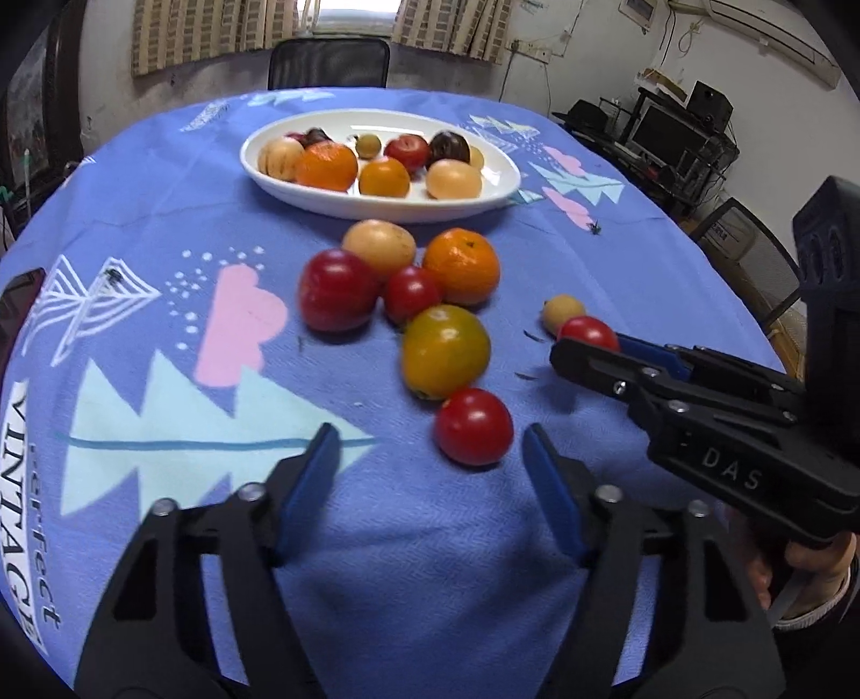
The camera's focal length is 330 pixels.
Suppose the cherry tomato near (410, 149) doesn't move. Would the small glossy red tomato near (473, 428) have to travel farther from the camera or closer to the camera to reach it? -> farther
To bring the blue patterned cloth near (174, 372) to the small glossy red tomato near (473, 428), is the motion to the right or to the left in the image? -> right
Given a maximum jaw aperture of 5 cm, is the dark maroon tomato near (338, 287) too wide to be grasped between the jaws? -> nope
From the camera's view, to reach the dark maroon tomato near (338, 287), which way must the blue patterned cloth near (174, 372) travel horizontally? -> right
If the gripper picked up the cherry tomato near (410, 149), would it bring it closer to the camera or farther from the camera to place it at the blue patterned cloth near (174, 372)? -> closer
